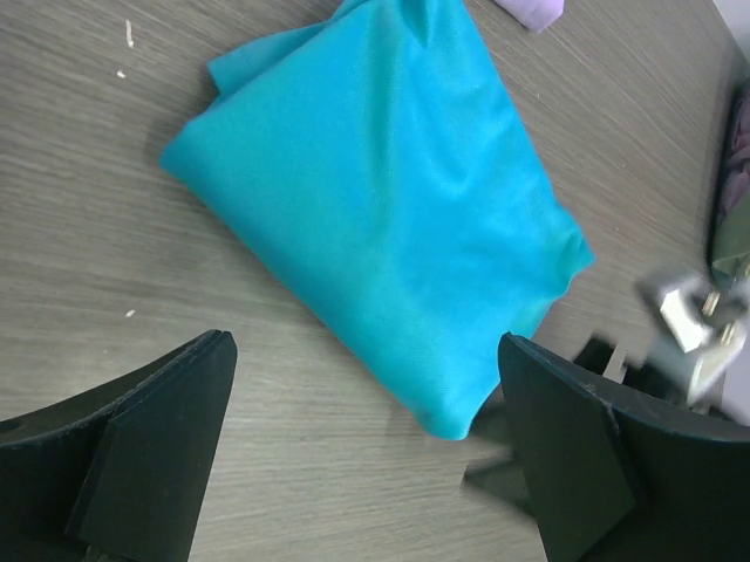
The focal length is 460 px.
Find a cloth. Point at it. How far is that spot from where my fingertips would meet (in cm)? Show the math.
Where the fingertips would meet: at (365, 340), depth ≈ 14.9 cm
Cloth: at (360, 149), depth ≈ 21.2 cm
Forward = object depth − fingertip depth = 21.2 − 14.9 = 6.3 cm
Right of the fingertips ≈ -0.4 cm
Down from the fingertips ≈ -8.0 cm
Distance = √(forward² + right² + down²) = √(6.3² + (-0.4)² + (-8.0)²) = 10.2 cm
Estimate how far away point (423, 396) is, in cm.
25.0
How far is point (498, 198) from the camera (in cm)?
28.0
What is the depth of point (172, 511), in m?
0.099
